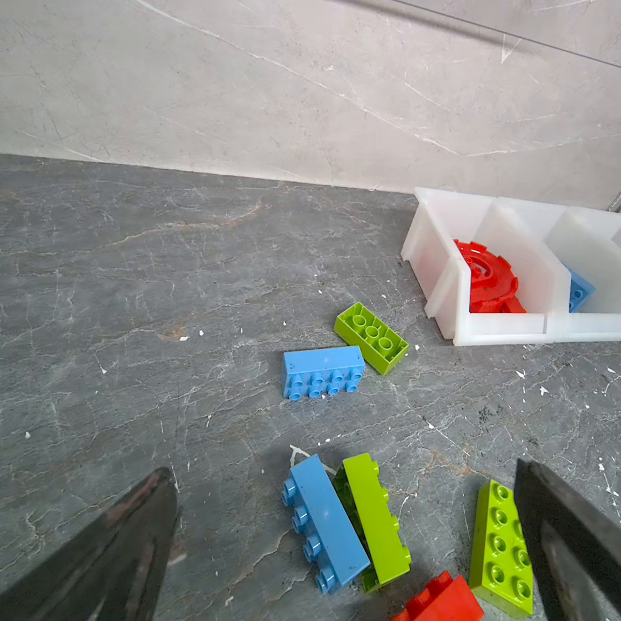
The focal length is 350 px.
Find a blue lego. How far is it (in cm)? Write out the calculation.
Position in the image: (318, 369)
Endpoints: (284, 377), (364, 369)
Apparent size = √((364 - 284)² + (377 - 369)²) = 80 px
Physical size ≈ 6.4 cm
Distance from the camera = focal length × physical size / apparent size = 350 × 6.4 / 80 = 28.0 cm
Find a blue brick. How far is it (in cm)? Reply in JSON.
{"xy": [331, 548], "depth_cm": 19.1}
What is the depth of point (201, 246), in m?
0.377
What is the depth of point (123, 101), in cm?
43.3
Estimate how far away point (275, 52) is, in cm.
43.8
